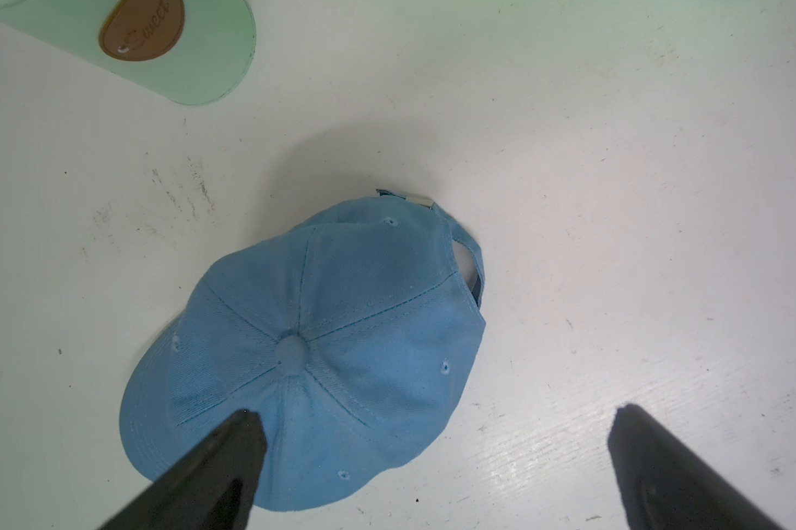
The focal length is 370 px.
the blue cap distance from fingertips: 9.7 cm
